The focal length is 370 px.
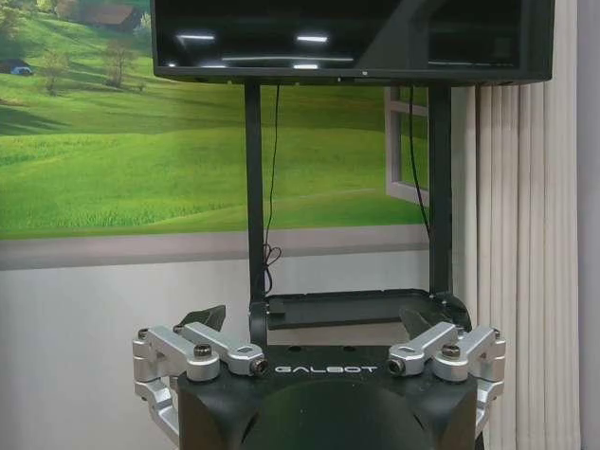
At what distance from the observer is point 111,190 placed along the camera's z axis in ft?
3.361

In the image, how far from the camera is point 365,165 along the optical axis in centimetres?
113.3

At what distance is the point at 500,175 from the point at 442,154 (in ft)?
0.589

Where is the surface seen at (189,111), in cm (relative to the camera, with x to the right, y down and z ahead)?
(-31.3, -32.1, 104.3)

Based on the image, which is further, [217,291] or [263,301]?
[217,291]

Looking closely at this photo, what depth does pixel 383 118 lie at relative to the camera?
1.132 meters

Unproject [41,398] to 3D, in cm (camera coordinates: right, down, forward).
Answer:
(-73.5, 49.4, 102.9)

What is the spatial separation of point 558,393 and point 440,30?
1.090 m

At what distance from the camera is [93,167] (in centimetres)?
101.3

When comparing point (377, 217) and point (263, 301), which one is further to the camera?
point (377, 217)

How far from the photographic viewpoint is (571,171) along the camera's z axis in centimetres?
107.6

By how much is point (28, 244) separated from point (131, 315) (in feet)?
1.104

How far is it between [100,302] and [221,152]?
55.0 centimetres

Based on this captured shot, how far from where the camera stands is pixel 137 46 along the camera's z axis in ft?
3.326

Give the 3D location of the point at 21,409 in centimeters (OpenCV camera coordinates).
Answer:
(-78.7, 52.3, 102.3)

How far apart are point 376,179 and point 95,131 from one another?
2.687 feet

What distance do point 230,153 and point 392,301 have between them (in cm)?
61.1

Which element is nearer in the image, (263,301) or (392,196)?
(263,301)

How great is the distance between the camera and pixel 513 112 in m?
1.046

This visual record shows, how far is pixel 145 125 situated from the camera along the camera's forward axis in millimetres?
1028

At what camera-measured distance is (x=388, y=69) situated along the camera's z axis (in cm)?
87.2
